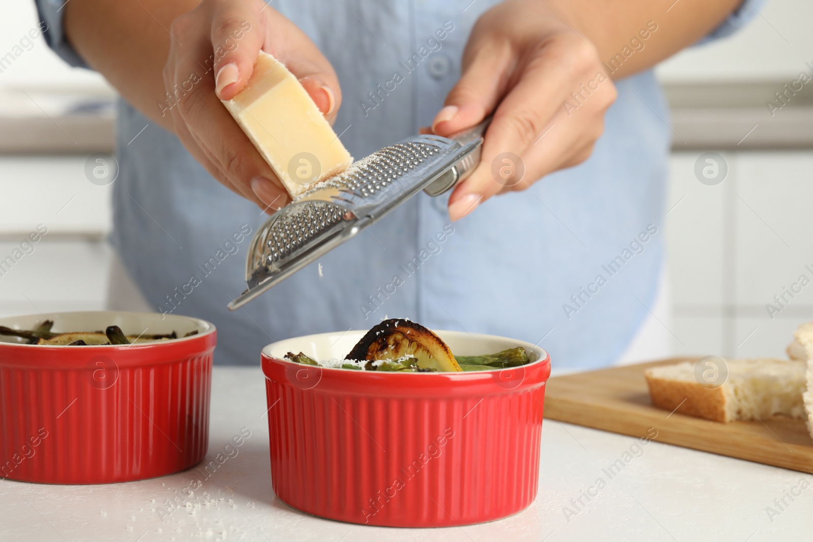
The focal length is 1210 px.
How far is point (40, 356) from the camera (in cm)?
43.0
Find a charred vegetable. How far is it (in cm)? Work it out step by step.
Pixel: (404, 346)
Endpoints: (358, 341), (451, 353)
Span in the image = sqrt((451 - 358)^2 + (353 - 341)^2) = 94 px
Actual span ≈ 3.3 cm
Distance from the camera = focal length * actual span / span in the image = 1210 * 3.3 / 94 = 42.5 cm
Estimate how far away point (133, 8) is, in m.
0.60
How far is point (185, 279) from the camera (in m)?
0.69
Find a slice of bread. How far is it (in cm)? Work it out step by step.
Pixel: (736, 391)
Endpoints: (650, 391), (812, 397)
Span in the image = sqrt((812 - 650)^2 + (397 - 391)^2) = 162 px
Actual span ≈ 7.2 cm
Distance from the camera = focal length * actual span / span in the image = 1210 * 7.2 / 162 = 53.8 cm
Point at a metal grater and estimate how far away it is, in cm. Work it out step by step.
Pixel: (355, 204)
Endpoints: (228, 305), (487, 124)
Span in the image = sqrt((487 - 228)^2 + (305 - 124)^2) = 316 px
Actual span ≈ 11.0 cm
Distance from the camera = focal length * actual span / span in the image = 1210 * 11.0 / 316 = 42.1 cm
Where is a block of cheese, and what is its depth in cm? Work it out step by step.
Pixel: (288, 127)
Endpoints: (252, 72), (322, 180)
Span in the image = sqrt((322 - 252)^2 + (180 - 72)^2) = 129 px
Actual span ≈ 4.8 cm
Distance from the camera = focal length * actual span / span in the image = 1210 * 4.8 / 129 = 45.0 cm
